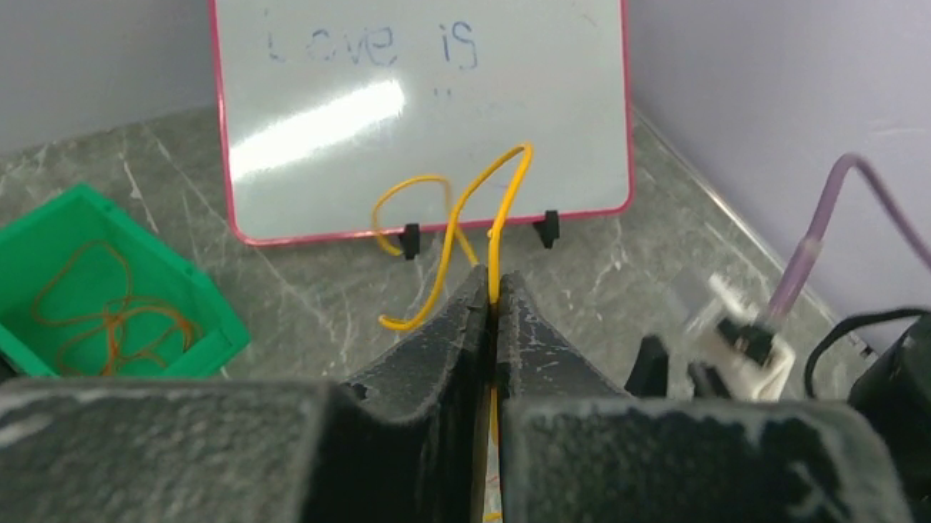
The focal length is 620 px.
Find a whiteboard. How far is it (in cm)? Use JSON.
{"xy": [421, 47], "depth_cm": 61.6}
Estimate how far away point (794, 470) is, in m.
0.031
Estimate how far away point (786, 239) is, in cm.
81.7
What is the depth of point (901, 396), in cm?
26.9
